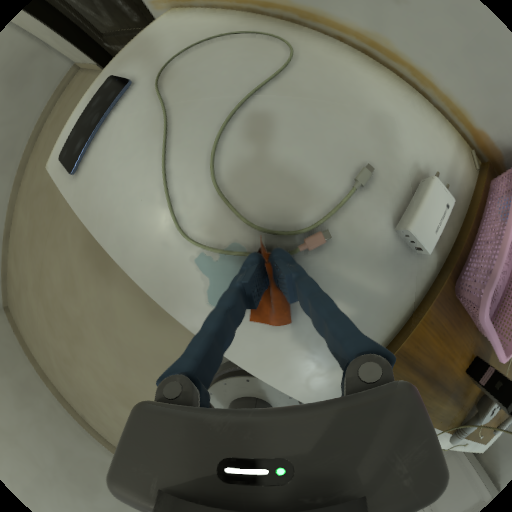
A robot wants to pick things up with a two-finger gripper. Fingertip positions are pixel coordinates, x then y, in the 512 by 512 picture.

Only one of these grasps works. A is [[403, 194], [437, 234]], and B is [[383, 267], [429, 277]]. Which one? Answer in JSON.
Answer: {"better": "A", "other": "misses"}

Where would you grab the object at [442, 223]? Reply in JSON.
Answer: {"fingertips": [[392, 194], [443, 236]]}

